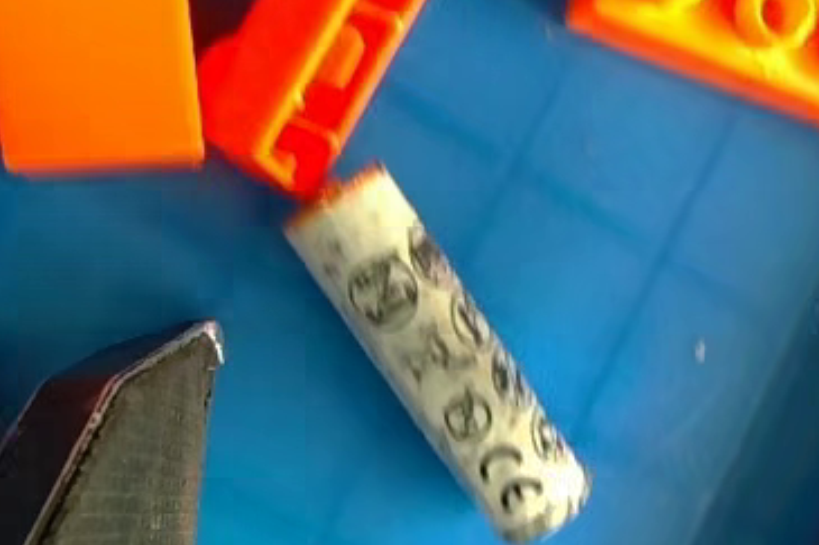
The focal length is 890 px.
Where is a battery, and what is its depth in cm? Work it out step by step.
Location: (362, 241)
Edges: (327, 191), (560, 527)
Size in the image = sqrt((560 - 327)^2 + (527 - 191)^2) = 409 px
Actual size ≈ 4.6 cm
Depth = focal length * actual size / size in the image = 890 * 4.6 / 409 = 10.0 cm
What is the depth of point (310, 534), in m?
0.104
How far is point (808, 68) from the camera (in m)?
0.110
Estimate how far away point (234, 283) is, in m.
0.099
